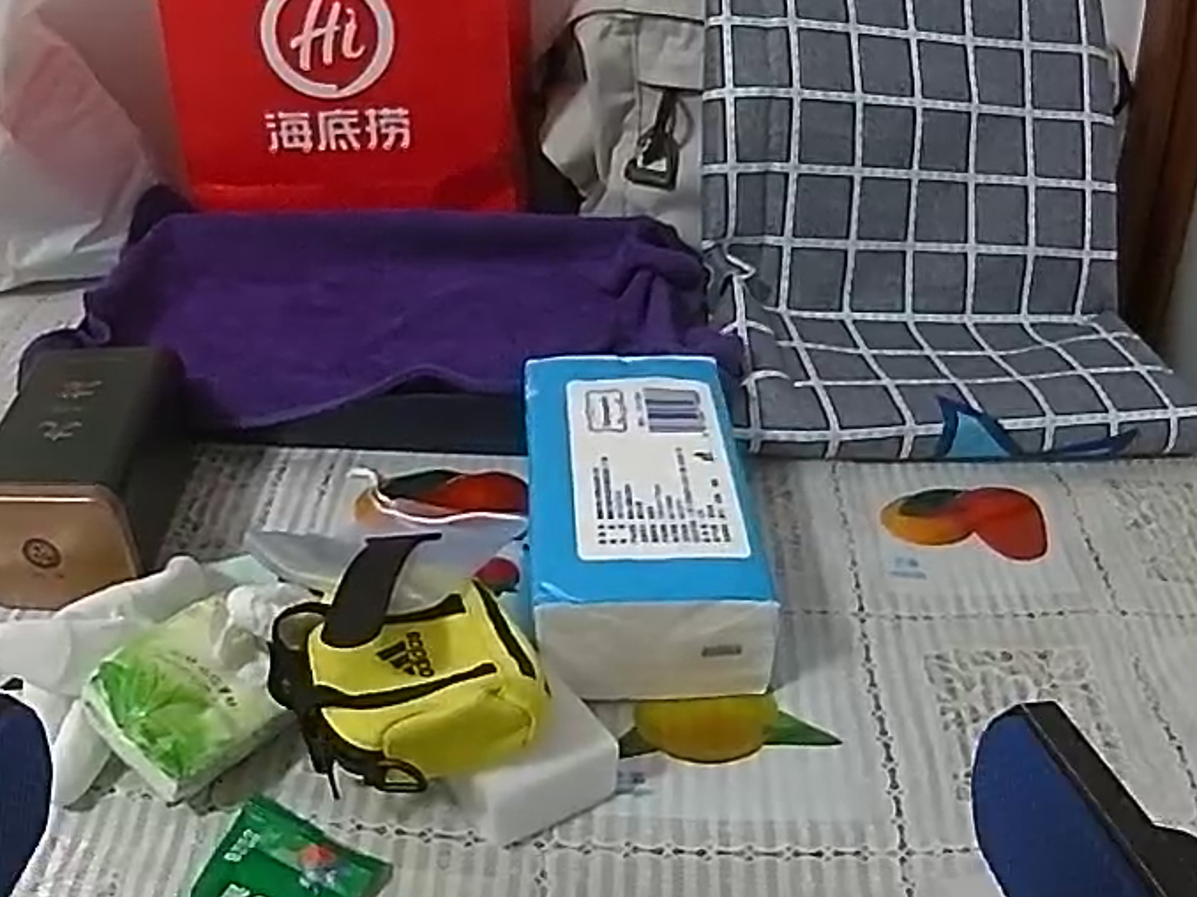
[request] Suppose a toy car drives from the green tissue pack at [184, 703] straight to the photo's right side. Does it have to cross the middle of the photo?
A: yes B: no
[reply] A: yes
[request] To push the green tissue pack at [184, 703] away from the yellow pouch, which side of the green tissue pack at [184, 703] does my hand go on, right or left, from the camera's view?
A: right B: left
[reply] A: right
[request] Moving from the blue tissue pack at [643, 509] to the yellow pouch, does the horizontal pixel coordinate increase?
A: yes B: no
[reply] B: no
